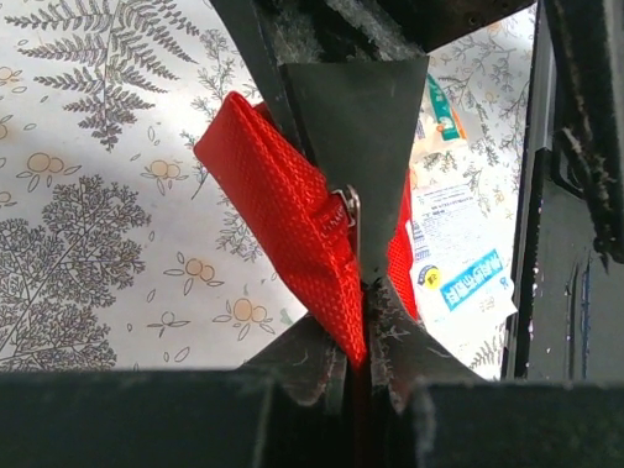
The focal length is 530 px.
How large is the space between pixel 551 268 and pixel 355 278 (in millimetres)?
372

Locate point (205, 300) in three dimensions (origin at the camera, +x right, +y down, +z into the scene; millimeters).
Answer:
(-58, 37, 307)

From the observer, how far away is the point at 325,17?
5.09 inches

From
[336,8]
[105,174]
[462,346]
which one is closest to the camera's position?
[336,8]

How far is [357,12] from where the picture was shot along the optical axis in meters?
0.138

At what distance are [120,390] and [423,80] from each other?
0.132 metres

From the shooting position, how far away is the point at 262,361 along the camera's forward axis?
8.6cm

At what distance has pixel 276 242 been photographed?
0.106 metres

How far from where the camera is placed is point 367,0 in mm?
142

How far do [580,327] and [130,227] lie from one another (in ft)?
1.162

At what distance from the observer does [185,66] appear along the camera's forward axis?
1.123 feet

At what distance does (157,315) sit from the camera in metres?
0.294

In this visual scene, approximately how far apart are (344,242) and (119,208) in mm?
221

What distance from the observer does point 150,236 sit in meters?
0.304

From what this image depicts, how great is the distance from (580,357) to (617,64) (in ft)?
1.337

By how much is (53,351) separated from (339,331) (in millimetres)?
219

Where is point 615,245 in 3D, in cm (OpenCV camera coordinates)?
(4.7, 0.2, 7.7)

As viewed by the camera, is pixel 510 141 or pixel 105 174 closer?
pixel 105 174

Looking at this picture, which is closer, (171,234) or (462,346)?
(171,234)

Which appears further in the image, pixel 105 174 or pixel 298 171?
pixel 105 174

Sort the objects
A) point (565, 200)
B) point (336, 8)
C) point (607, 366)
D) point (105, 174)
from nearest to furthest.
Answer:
point (336, 8) < point (105, 174) < point (607, 366) < point (565, 200)

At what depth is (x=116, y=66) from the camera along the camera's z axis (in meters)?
0.323

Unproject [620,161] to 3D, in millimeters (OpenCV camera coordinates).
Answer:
(46, -11, 74)
